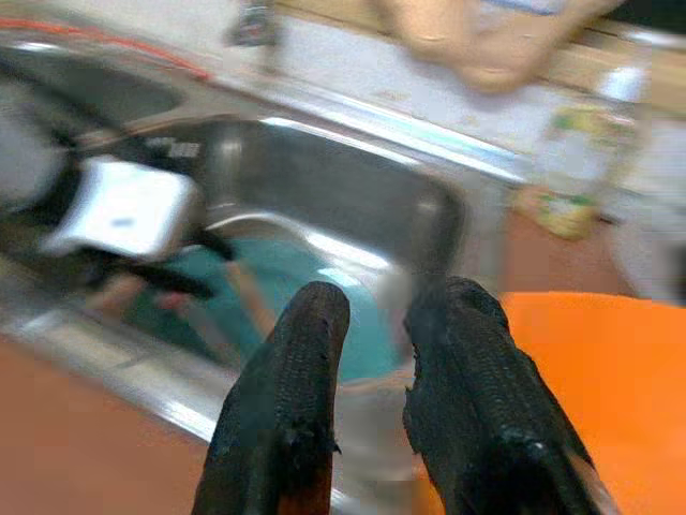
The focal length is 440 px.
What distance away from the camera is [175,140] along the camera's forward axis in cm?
48.8

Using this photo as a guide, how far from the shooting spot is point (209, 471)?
0.200 ft

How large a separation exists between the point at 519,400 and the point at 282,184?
52.3cm

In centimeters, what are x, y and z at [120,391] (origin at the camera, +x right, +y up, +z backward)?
(-10.0, -6.3, -19.6)

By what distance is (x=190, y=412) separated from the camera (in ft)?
0.624

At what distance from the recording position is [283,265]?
17.77 inches

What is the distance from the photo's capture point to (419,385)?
0.089 meters

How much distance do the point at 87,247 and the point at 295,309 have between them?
0.209 metres

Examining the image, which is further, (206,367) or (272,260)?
(272,260)

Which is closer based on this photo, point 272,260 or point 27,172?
point 27,172

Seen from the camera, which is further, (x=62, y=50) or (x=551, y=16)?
(x=62, y=50)

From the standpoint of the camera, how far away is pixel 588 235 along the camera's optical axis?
0.444 metres

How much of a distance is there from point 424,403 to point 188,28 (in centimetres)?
71.0

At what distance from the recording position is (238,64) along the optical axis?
623 mm

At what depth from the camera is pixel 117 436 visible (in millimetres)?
181

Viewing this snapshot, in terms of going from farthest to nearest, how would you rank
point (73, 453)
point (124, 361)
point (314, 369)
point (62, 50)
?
point (62, 50), point (124, 361), point (73, 453), point (314, 369)

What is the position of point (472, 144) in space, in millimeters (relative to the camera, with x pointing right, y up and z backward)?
(165, 135, -536)

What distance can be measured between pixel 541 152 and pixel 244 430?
1.444 feet

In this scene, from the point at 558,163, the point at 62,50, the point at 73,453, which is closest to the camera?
the point at 73,453

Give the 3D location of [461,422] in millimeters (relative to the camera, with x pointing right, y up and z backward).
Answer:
(19, -27, -68)

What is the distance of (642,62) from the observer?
0.369m

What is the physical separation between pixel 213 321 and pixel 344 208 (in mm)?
233

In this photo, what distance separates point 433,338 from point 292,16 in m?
0.600
